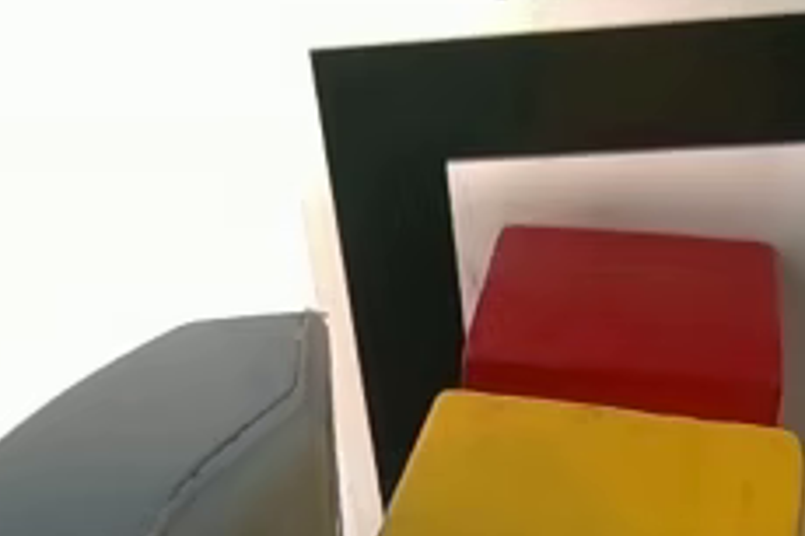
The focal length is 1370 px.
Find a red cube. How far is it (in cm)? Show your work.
Pixel: (628, 320)
Edge pixels: (476, 303), (782, 334)
Size in pixels = √((782 - 476)² + (334 - 303)²) = 308 px
Physical size ≈ 4.0 cm
Depth = focal length × physical size / size in pixels = 1370 × 4.0 / 308 = 17.8 cm
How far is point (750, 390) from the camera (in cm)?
16.8
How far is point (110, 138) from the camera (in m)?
0.213
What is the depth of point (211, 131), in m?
0.208
